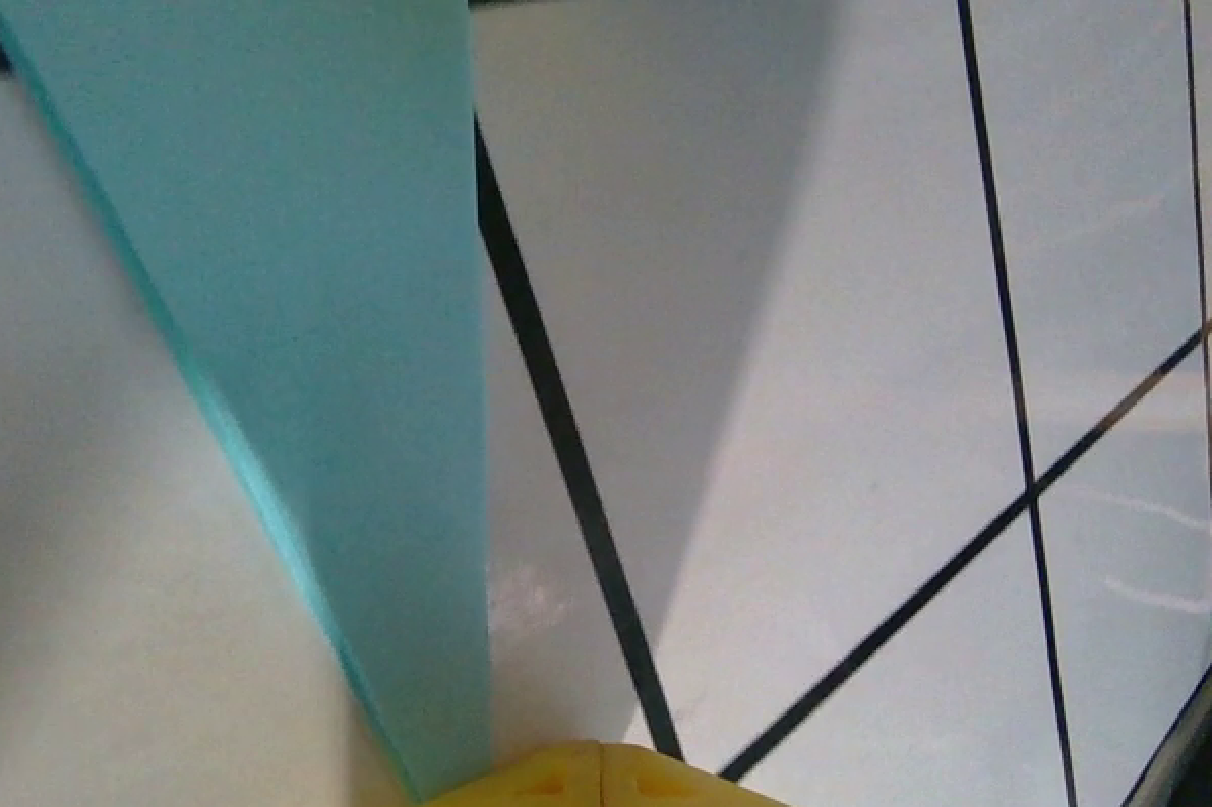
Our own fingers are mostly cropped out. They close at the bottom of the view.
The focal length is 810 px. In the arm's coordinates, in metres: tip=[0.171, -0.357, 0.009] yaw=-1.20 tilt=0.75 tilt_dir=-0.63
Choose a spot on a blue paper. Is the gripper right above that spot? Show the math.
Blue paper: at (269, 151)
Where the gripper would land: (577, 777)
Offset right in the picture ≈ -0.036 m
Offset up in the picture ≈ 0.064 m
Picture right, in the arm's axes = (cos(yaw), sin(yaw)) = (cos(-1.20), sin(-1.20)) = (0.362, -0.932)
Picture up, in the arm's axes = (-sin(yaw), cos(yaw)) = (0.932, 0.362)
Move = offset right * picture right + offset up * picture up = -0.036 * (0.362, -0.932) + 0.064 * (0.932, 0.362) = (0.047, 0.057) m
Target = tip + move = (0.171, -0.357) + (0.047, 0.057) = (0.218, -0.300) m
Length of the move = sqrt(0.047^2 + 0.057^2) = 0.074 m
Lined up (within 0.02 m)? 0.074 >= 0.02, so no
